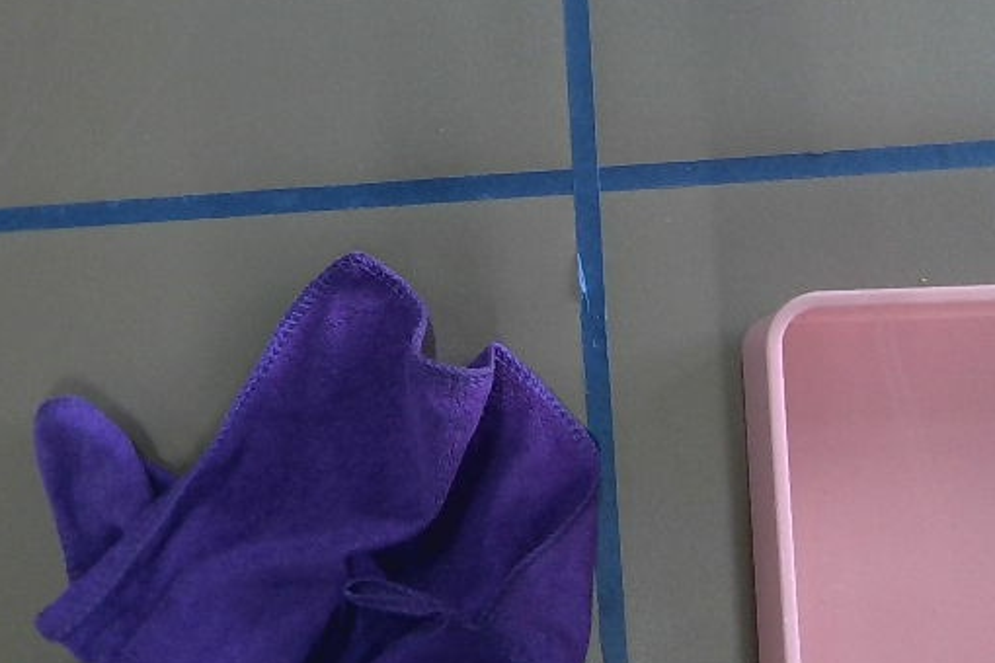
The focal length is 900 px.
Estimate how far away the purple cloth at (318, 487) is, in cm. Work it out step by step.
Physical size ~ 21.9 cm
Endpoints: (45, 487), (597, 487)
Size in the image = 597 - 45 = 552 px
Distance from the camera = focal length * physical size / size in the image = 900 * 21.9 / 552 = 35.7 cm
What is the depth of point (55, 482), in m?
0.358
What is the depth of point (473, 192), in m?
0.360
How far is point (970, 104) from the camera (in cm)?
34.9
